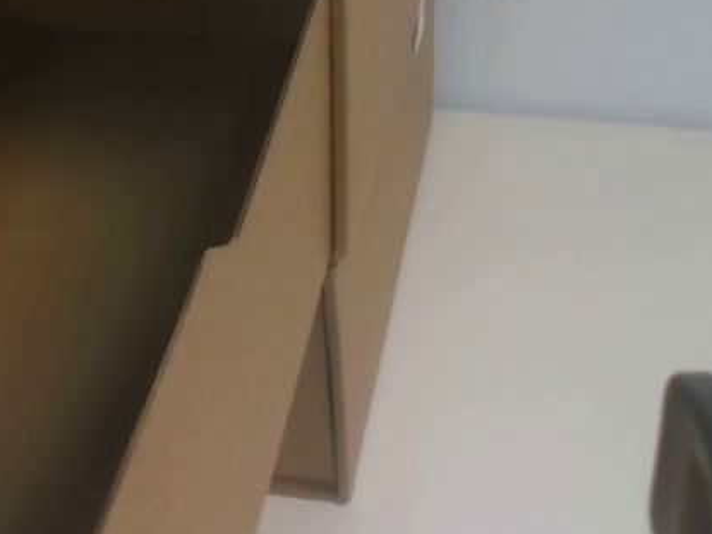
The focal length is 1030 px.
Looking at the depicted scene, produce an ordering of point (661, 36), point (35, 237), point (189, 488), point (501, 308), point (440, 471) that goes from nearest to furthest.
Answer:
point (189, 488) → point (35, 237) → point (440, 471) → point (501, 308) → point (661, 36)

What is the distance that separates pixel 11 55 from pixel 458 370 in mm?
280

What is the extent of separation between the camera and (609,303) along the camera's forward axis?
0.585 m

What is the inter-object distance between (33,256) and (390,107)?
0.591 feet

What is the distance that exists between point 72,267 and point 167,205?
48mm

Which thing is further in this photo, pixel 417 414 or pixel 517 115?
pixel 517 115

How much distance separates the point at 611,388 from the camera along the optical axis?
53.4 cm

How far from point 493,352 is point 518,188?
0.157m

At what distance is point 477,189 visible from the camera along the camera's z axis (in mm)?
679

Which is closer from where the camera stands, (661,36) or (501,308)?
(501,308)

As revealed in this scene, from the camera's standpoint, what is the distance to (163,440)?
24.1 cm

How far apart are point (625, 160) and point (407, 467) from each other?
0.301 m

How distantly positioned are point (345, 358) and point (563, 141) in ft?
1.082

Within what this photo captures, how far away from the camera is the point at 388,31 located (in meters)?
0.462

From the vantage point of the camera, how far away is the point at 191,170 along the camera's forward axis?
0.451 m

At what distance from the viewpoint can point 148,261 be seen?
0.416m

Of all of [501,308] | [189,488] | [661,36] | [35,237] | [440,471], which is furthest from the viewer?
[661,36]

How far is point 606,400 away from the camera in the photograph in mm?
528

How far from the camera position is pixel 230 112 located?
0.476 m

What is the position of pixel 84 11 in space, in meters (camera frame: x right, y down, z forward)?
(-0.136, -0.128, 0.516)

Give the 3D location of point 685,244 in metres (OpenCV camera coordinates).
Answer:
(0.196, -0.013, 0.623)

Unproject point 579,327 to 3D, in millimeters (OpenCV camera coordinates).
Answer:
(122, 33, 571)
